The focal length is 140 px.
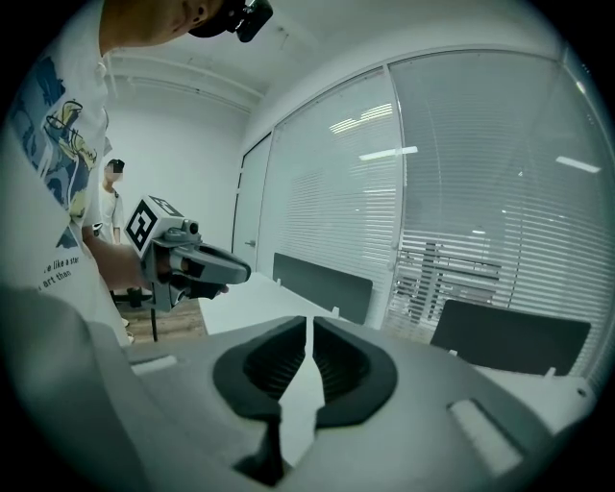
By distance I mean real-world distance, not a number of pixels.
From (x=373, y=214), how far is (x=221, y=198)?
2133mm

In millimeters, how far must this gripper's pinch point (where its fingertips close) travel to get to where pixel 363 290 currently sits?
601

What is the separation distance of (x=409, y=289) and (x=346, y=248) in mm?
351

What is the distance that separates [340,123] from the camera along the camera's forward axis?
29.85 inches

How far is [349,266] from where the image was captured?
2.338 feet

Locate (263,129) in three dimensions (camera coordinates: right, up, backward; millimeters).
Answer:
(-557, 1428, -1481)

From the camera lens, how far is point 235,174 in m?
2.007

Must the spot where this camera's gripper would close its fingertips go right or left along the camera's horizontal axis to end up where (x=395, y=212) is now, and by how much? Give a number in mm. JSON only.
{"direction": "right", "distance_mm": 374}

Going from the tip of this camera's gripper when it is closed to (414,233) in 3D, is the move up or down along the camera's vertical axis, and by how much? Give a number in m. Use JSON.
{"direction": "up", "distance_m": 0.096}

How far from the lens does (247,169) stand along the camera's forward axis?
1757mm

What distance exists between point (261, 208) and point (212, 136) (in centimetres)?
166.8

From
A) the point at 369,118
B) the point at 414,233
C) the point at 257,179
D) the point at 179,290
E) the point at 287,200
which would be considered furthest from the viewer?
the point at 257,179

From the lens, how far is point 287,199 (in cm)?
107.3

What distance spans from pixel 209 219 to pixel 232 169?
2.787 feet

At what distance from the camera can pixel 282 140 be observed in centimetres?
118.1

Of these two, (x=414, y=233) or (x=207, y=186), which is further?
(x=207, y=186)

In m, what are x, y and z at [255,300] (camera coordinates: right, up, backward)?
(-0.313, -0.327, -0.790)

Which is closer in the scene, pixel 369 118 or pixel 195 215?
pixel 369 118

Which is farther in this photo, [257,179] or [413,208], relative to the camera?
[257,179]

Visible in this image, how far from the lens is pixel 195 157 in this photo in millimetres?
1592

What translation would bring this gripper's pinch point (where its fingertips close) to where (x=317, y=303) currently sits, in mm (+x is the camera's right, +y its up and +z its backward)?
(59, -291, -707)

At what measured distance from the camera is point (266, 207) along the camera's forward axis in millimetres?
1290

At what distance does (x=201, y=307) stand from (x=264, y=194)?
1096mm

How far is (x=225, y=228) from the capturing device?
201.7cm

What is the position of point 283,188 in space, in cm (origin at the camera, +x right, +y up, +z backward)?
(-19.9, 44.7, -111.4)

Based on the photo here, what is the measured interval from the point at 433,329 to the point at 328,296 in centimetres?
52.1

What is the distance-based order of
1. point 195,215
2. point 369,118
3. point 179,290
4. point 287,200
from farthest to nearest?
point 195,215 → point 287,200 → point 369,118 → point 179,290
